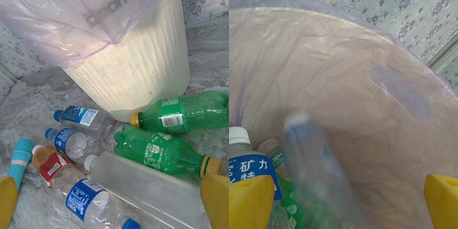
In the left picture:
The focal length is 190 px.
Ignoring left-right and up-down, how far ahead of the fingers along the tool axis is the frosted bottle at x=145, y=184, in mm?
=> 118 mm.
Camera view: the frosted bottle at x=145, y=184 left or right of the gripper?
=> Right.
